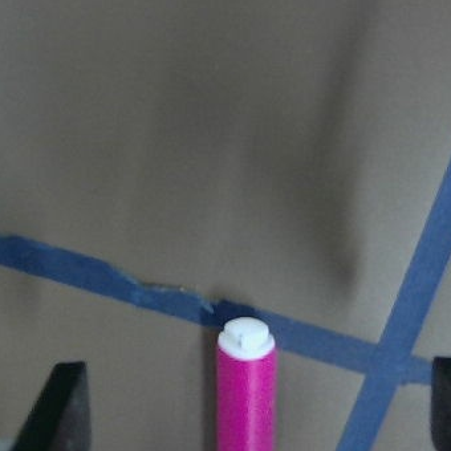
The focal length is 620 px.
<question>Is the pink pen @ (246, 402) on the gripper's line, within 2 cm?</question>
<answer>Yes</answer>
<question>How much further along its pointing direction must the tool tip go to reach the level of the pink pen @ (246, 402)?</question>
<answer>Estimated 0.2 in.</answer>
